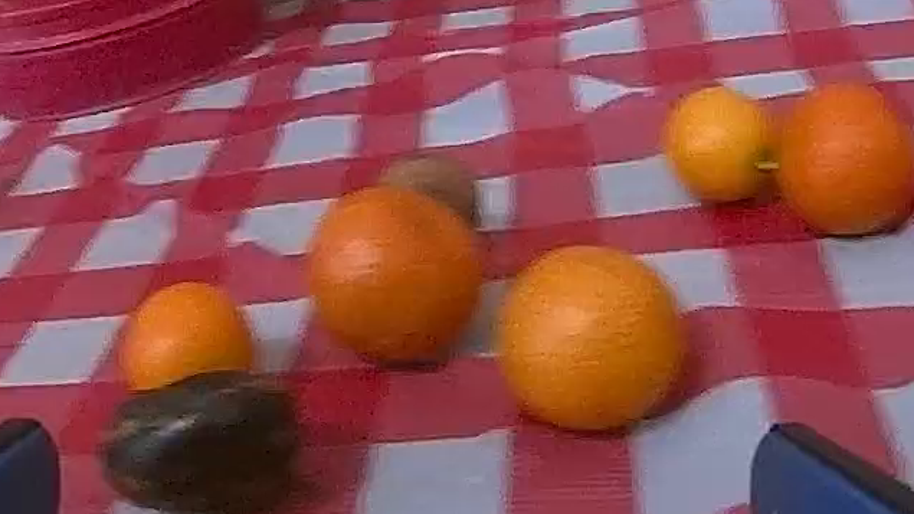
[request] From the viewpoint of someone looking back toward the camera, is the orange @ column 592, row 334 right of the dark fruit @ column 207, row 445?
[reply] No.
[request] Does the dark fruit @ column 207, row 445 fall inside the right half of the frame?
[reply] No.
